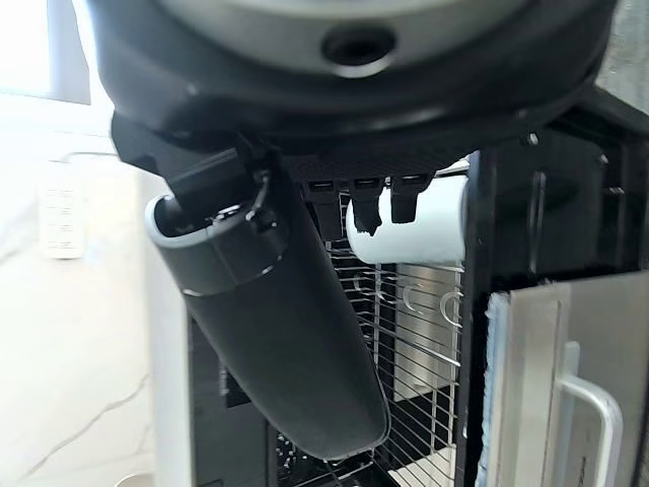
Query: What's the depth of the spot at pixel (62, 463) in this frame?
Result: About 28.5 inches
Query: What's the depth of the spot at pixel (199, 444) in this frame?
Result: About 14.8 inches
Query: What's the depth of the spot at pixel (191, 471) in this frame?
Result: About 14.7 inches
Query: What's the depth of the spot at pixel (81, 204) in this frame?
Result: About 27.0 inches
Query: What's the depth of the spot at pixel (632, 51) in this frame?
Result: About 20.6 inches
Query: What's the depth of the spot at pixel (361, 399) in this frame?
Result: About 2.9 inches
